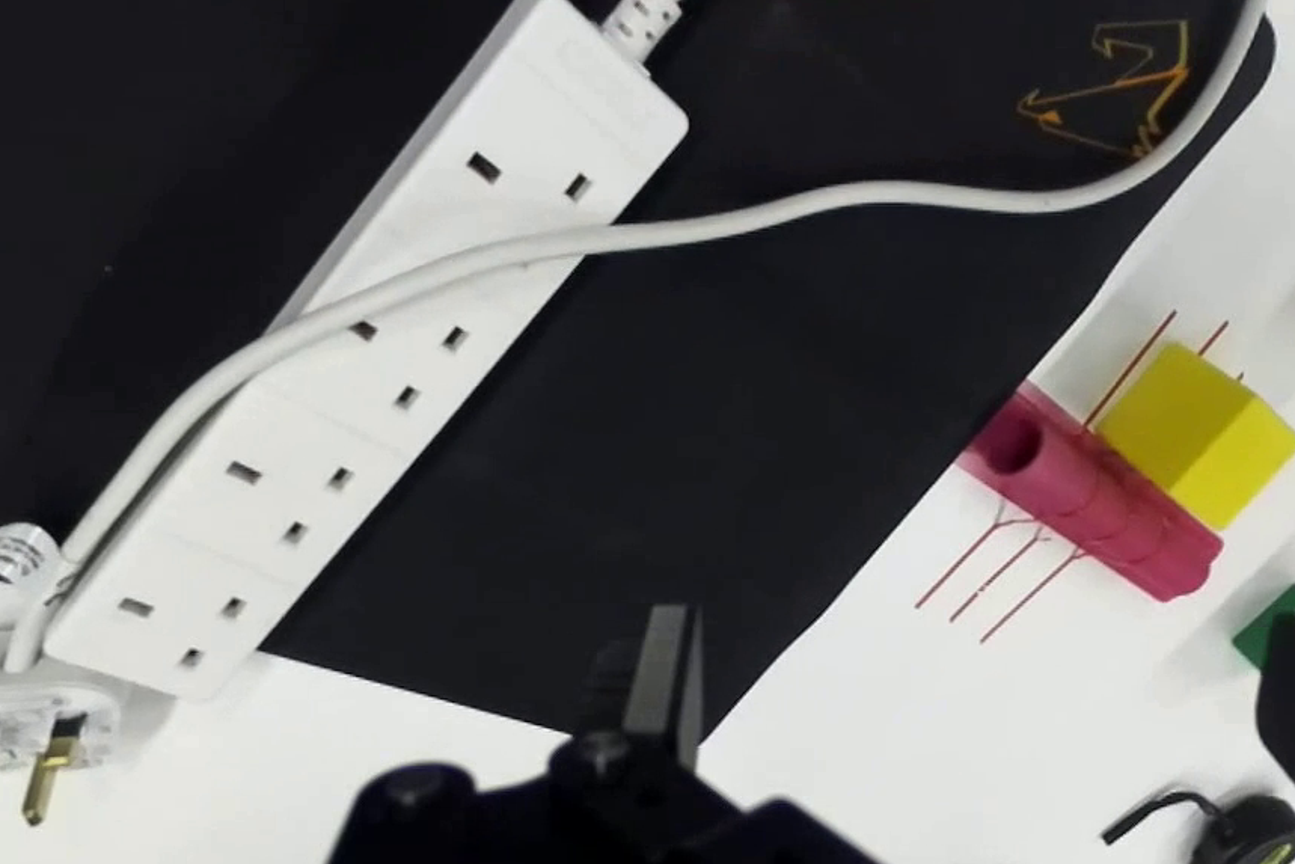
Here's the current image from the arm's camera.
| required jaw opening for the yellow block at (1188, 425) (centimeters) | 7 |
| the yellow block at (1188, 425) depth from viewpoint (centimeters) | 41 |
